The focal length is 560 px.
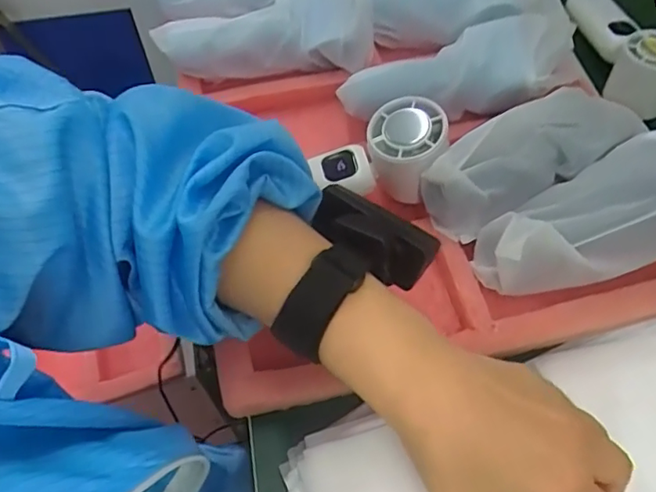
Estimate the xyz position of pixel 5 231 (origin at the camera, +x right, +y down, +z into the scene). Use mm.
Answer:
(-125, -6, 218)

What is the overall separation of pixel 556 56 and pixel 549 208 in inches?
5.37

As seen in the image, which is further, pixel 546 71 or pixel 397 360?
pixel 546 71

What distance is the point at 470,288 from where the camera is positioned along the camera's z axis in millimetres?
366

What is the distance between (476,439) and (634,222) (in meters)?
0.187

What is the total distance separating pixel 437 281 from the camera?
0.378 m

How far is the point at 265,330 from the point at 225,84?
0.236m

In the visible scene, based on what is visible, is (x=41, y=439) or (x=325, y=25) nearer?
(x=41, y=439)

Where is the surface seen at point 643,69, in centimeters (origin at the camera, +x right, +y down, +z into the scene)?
(25.6, -14.3, 45.4)

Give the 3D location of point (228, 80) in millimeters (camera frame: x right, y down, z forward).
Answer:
(-84, -139, 472)

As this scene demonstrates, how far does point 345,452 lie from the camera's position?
12.63 inches

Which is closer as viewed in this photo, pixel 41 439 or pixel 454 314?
pixel 41 439

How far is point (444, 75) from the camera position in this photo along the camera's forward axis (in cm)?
42.6

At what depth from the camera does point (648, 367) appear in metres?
0.361

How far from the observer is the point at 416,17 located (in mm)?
481

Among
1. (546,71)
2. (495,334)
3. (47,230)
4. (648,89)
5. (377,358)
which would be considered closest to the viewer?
(47,230)

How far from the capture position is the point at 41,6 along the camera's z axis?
662 mm

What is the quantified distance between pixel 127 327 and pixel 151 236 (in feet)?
0.234

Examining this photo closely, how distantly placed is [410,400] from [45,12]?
663 millimetres

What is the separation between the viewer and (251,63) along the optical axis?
0.467m

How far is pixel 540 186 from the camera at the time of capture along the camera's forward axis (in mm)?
390

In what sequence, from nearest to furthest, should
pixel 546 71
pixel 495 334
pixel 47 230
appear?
1. pixel 47 230
2. pixel 495 334
3. pixel 546 71

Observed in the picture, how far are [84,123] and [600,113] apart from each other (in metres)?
0.343
